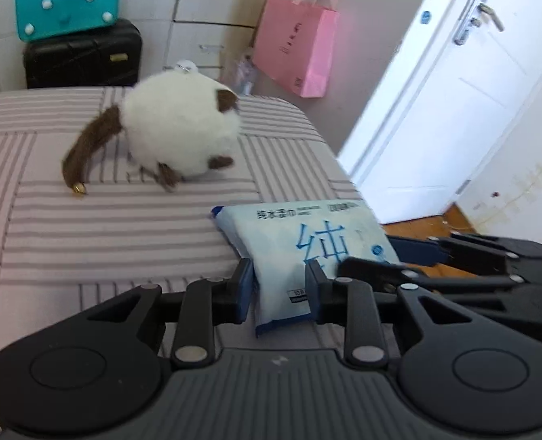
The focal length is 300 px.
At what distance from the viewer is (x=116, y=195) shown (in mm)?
181

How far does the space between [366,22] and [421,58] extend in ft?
0.545

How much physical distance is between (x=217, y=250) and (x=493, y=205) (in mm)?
1557

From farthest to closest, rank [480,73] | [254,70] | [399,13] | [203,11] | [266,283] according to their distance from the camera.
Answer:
1. [254,70]
2. [203,11]
3. [480,73]
4. [399,13]
5. [266,283]

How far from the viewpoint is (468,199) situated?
1351mm

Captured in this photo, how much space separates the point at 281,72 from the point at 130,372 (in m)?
0.894

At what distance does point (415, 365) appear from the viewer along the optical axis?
2.09 inches

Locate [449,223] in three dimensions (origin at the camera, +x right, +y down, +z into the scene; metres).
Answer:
(0.981, 0.036, 1.458)

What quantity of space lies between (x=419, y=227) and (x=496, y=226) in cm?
43.6

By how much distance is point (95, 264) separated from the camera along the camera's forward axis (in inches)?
5.82

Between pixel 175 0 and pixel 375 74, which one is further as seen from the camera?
pixel 175 0

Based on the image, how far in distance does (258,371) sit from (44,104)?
29.0 cm

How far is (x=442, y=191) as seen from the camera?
1260 millimetres

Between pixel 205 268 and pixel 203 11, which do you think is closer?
pixel 205 268

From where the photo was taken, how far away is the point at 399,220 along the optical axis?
51.59 inches

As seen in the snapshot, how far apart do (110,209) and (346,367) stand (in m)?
0.170

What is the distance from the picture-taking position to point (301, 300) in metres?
0.162

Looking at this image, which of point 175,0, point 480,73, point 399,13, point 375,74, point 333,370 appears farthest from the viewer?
point 175,0

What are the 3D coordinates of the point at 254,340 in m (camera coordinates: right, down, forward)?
(-0.009, 0.065, 0.153)

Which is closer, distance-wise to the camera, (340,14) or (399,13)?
(399,13)

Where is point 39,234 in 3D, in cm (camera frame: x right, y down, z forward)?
(-13.9, 1.2, 14.2)

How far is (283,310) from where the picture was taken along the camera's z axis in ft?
0.517

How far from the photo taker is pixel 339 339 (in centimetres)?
16.8
